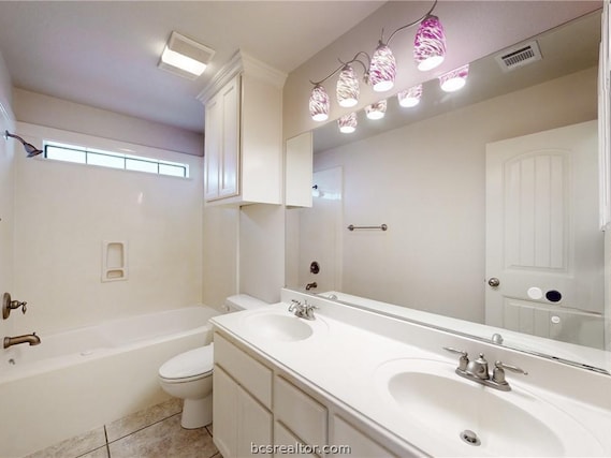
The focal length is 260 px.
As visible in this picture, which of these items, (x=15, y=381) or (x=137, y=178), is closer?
(x=15, y=381)

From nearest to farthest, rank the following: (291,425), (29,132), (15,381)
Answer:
(291,425)
(15,381)
(29,132)

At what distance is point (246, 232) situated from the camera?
229cm

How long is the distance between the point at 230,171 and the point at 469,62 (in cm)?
145

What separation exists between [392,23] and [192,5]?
1014 mm

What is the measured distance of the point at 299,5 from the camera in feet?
4.33

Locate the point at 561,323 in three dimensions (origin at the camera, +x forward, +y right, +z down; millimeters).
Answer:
(909, 882, 327)

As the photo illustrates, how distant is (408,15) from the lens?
121 cm

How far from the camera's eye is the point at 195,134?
3003 mm

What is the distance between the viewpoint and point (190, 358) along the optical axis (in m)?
1.84

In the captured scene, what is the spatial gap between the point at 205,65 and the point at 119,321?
241cm

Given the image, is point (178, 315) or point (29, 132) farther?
point (178, 315)

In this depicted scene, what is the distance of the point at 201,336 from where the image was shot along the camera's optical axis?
2231 mm

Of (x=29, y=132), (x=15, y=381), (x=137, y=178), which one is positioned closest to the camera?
(x=15, y=381)

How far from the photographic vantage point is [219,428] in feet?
4.59

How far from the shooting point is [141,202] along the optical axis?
2.62 m

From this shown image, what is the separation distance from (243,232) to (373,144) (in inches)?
54.8

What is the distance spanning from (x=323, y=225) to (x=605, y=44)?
4.31 ft

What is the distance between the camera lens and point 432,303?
122 cm

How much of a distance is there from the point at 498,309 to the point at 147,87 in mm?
2661

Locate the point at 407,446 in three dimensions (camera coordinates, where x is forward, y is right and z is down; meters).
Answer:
(0.62, 0.24, 0.52)

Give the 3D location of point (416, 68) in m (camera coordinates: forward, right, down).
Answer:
(1.18, 0.50, -0.73)

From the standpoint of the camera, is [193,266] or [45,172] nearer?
[45,172]
